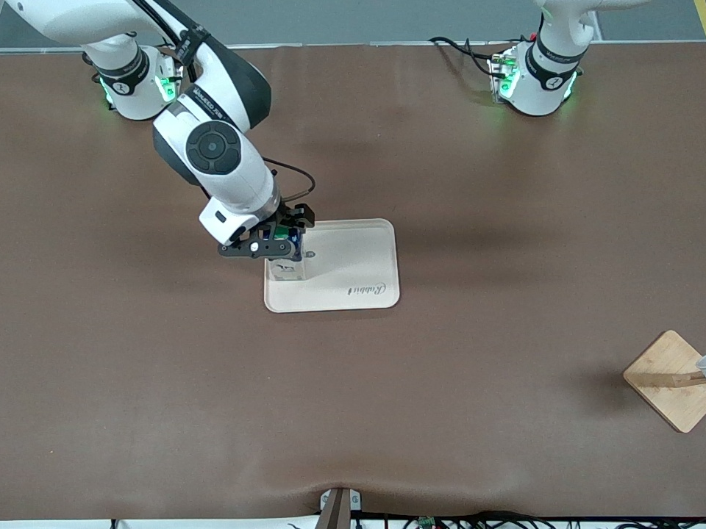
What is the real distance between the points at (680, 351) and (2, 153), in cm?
168.6
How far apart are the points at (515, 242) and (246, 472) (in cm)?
78.2
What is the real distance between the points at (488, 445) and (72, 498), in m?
0.843
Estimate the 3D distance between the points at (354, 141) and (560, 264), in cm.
57.9
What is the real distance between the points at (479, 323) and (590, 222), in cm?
37.9
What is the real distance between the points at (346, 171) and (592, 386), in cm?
73.9
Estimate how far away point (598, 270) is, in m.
1.112
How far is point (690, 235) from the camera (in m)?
1.142
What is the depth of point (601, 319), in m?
1.074
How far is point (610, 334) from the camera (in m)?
1.062
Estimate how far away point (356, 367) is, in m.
1.046
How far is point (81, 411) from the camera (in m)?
1.027
